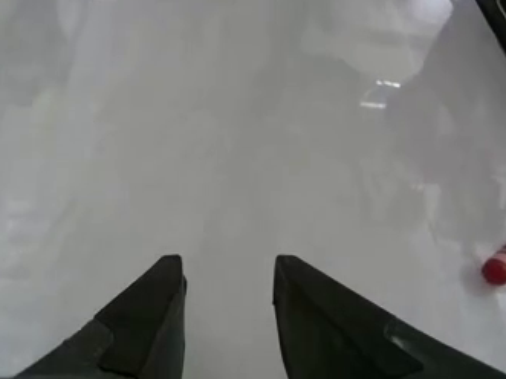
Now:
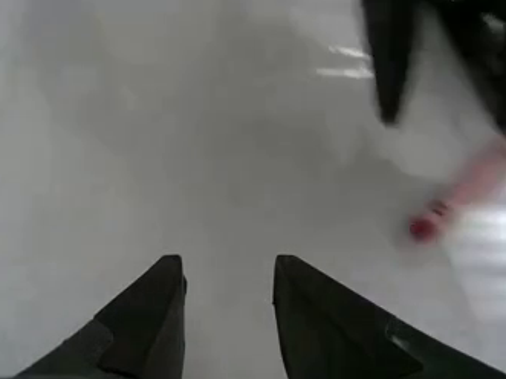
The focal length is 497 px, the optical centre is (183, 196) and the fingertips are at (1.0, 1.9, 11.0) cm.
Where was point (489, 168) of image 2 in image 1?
out of view
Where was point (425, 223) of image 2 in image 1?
[495, 264]
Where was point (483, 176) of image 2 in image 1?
out of view
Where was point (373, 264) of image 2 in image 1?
[432, 301]
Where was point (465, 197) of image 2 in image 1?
out of view
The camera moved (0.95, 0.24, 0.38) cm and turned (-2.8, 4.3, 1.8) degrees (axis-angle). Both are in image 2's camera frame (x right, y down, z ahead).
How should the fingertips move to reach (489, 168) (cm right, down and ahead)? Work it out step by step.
Same point in image 1: out of view, so can't triangulate
Estimated depth ≈ 19.2 cm
Right of the camera ≈ 12.0 cm
Down from the camera ≈ -1.1 cm
From the fingertips = (right, down, depth) − fingertips = (12.0, -1.1, 19.2) − (1.0, 1.9, 11.0) = (11.0, -3.0, 8.2) cm
Would the fingertips close on that exact spot? no
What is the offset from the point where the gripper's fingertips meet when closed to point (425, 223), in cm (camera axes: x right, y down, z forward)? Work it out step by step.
Same point in image 1: (495, 264)
Lens distortion: small, but the shift is too small to rely on once the turn is undone
Estimated depth ≈ 16.7 cm
Right of the camera = (x − centre x) × depth / focal length = (425 − 183) × 16.7 / 497 = 8.1 cm
Down from the camera = (y − centre y) × depth / focal length = (223 − 196) × 16.7 / 497 = 0.9 cm
From the fingertips = (right, down, depth) − fingertips = (8.1, 0.9, 16.7) − (1.0, 1.9, 11.0) = (7.1, -1.0, 5.7) cm
Would the fingertips close on that exact spot? no
